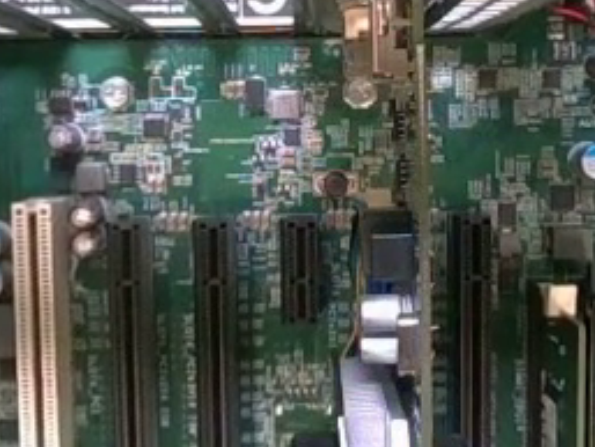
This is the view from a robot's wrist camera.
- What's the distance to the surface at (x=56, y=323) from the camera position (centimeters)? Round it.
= 21
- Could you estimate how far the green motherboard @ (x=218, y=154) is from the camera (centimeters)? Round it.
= 22
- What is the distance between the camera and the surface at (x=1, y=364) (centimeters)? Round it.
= 22
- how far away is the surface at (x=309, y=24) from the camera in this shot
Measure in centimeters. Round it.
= 20
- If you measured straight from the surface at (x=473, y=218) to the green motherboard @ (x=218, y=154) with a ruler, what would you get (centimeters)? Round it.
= 6
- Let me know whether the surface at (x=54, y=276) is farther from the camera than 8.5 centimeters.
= yes
